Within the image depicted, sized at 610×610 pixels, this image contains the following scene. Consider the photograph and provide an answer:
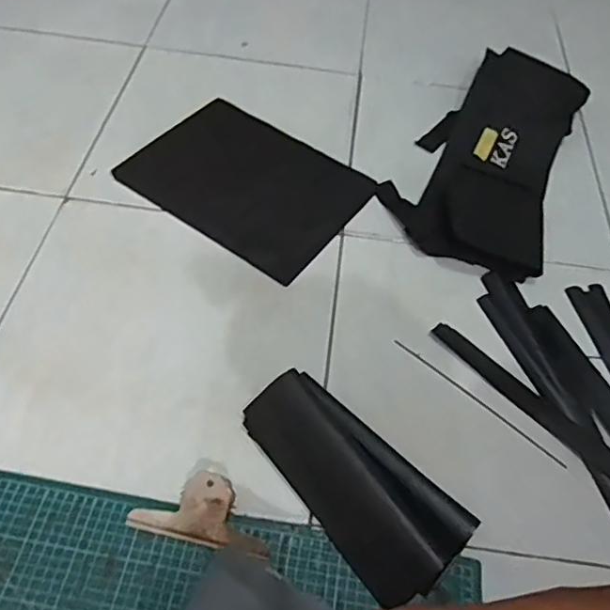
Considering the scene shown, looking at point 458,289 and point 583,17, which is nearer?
point 458,289

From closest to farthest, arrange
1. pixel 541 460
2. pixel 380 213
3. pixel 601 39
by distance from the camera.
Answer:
pixel 541 460, pixel 380 213, pixel 601 39

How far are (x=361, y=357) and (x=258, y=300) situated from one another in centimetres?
15.0

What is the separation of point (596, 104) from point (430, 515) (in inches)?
35.64

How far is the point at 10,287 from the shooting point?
716 mm

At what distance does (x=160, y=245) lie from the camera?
0.78 meters

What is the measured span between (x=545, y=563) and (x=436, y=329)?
283mm

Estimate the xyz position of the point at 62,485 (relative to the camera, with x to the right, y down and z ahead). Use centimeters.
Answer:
(-24.7, 18.4, 58.8)

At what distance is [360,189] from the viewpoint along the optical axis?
2.798 feet

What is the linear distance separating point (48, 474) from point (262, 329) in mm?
280

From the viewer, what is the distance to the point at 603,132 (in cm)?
108.2

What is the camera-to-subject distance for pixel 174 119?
918 mm

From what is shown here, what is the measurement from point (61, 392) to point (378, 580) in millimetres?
394

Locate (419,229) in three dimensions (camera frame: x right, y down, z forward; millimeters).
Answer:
(162, -106, 805)

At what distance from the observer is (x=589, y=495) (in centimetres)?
62.1

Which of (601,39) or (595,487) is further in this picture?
(601,39)

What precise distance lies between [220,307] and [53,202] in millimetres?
307

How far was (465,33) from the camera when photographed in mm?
1193

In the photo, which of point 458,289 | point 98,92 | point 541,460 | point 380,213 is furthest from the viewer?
point 98,92

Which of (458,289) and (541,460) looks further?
(458,289)

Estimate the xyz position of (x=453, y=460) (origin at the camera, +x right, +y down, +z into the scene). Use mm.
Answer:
(165, 172, 636)

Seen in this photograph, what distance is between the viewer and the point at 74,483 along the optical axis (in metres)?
0.59

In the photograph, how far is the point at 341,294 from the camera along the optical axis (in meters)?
0.75
